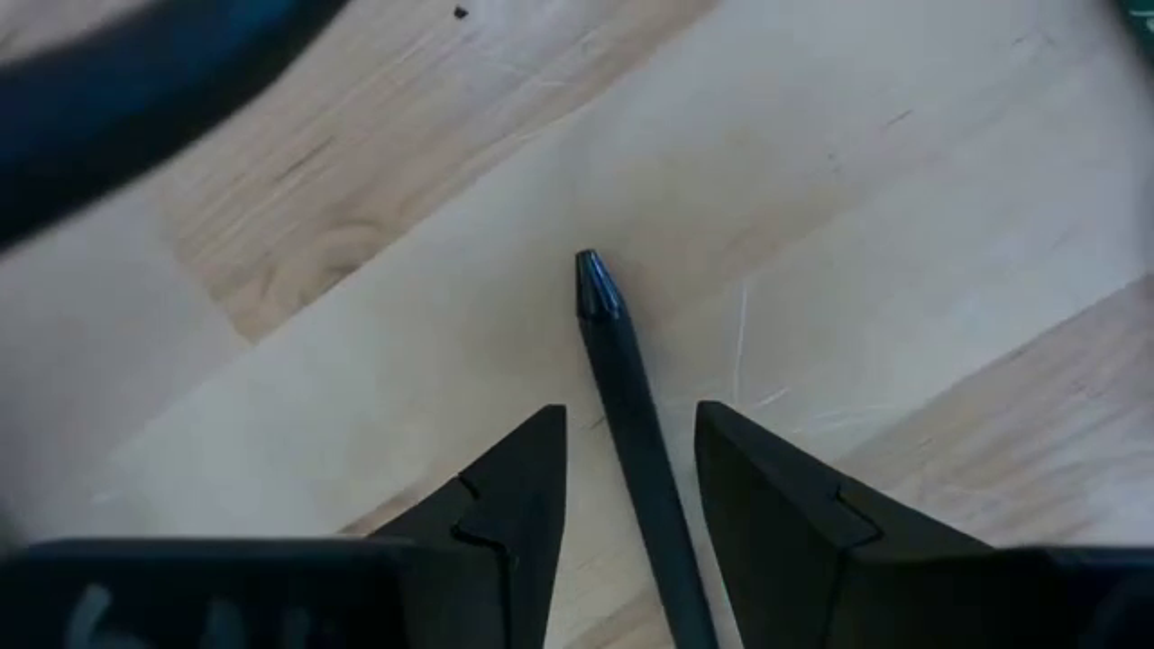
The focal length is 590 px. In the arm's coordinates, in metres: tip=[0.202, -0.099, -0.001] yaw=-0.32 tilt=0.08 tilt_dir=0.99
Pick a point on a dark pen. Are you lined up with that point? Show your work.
Dark pen: at (631, 451)
Going straight down, the gripper lands at: (631, 416)
Error right in the image: about 0.001 m
Error up in the image: about -0.008 m
Image right, in the arm's axes = (cos(yaw), sin(yaw)) = (cos(-0.32), sin(-0.32)) = (0.949, -0.315)
Image up, in the arm's axes = (-sin(yaw), cos(yaw)) = (0.315, 0.949)
Move = error right * image right + error up * image up = 0.001 * (0.949, -0.315) + (-0.008) * (0.315, 0.949) = (-0.002, -0.008) m
Goal = tip + move = (0.202, -0.099) + (-0.002, -0.008) = (0.200, -0.107) m
Length of the move = sqrt((-0.002)^2 + (-0.008)^2) = 0.008 m
Lined up (within 0.02 m)? 0.008 < 0.02, so yes
